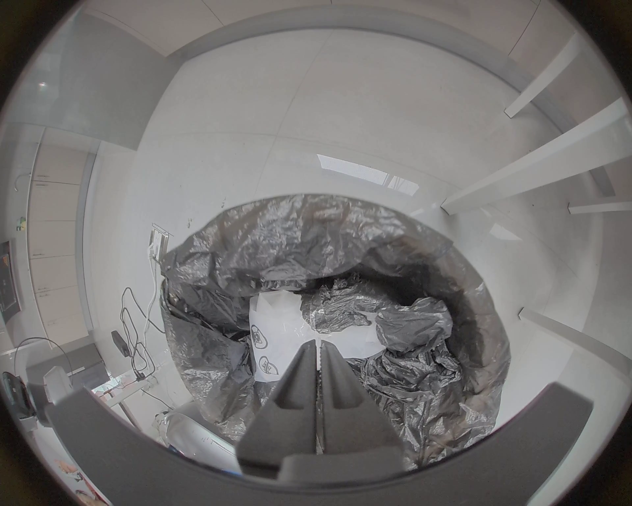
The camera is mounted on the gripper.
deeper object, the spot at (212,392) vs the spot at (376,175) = The spot at (376,175).
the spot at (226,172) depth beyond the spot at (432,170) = 93 millimetres.
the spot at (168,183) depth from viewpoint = 411 millimetres.
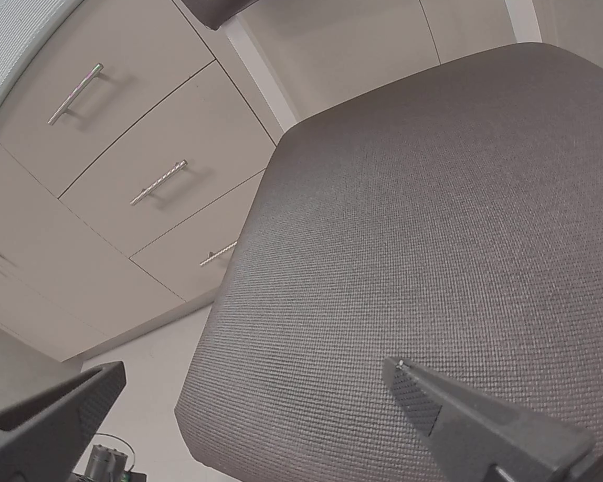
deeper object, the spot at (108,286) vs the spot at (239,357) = The spot at (108,286).
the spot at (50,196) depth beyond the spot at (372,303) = 297 millimetres.
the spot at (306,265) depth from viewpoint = 166 millimetres.
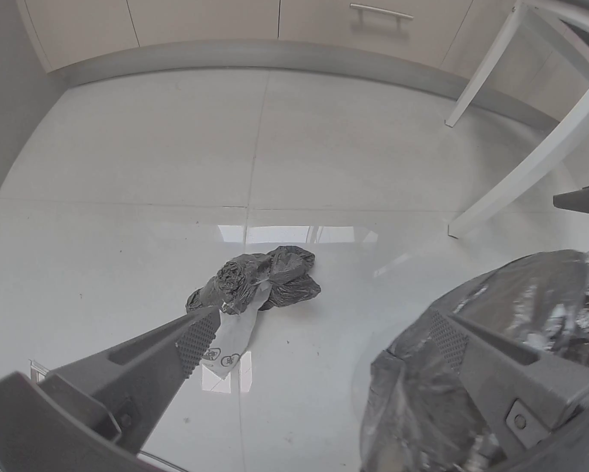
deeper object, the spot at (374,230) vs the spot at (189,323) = The spot at (374,230).
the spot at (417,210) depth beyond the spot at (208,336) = 288 millimetres.
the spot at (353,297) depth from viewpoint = 320 millimetres.
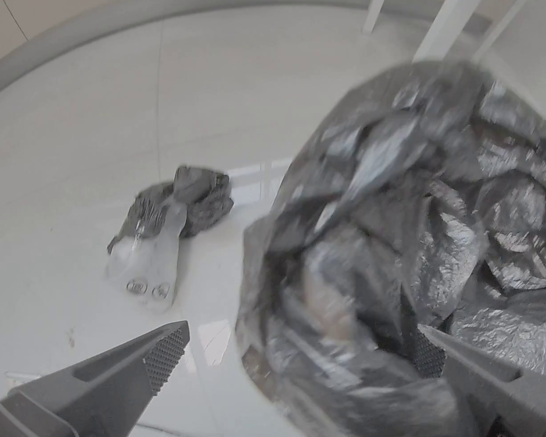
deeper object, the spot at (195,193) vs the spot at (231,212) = The spot at (231,212).
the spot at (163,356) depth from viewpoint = 77 millimetres.
